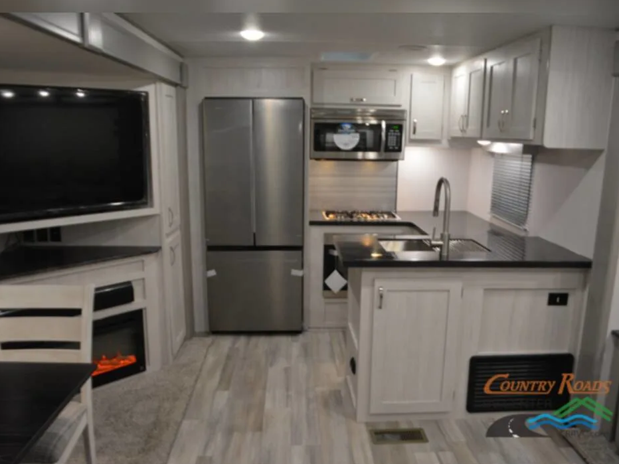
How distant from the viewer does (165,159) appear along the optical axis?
3.58m

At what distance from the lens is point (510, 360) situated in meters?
2.97

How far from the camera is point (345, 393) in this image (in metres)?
3.31

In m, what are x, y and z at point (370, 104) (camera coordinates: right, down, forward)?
(0.52, -1.10, 4.27)

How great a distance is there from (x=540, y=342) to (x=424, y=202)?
219 cm

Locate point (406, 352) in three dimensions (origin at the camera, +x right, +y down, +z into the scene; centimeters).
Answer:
(57, 71, 288)

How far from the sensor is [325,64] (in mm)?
4152

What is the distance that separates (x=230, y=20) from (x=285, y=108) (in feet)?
4.29

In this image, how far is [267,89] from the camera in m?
4.02

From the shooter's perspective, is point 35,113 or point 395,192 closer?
point 35,113

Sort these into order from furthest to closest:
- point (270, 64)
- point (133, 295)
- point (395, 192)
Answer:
point (395, 192)
point (270, 64)
point (133, 295)

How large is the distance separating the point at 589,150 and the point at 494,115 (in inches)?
29.4

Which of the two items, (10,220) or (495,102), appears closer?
(10,220)

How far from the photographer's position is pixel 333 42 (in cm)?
338

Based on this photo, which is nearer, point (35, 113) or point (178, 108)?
point (35, 113)

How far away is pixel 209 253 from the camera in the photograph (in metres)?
4.15

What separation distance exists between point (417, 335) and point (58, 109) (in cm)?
250

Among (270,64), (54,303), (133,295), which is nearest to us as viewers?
(54,303)

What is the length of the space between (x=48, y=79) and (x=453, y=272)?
2631 mm

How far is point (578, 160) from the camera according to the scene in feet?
10.0

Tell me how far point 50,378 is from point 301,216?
262cm

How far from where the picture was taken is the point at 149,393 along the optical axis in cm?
326

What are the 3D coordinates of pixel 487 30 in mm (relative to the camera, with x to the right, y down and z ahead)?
(1036, -1169, 2893)
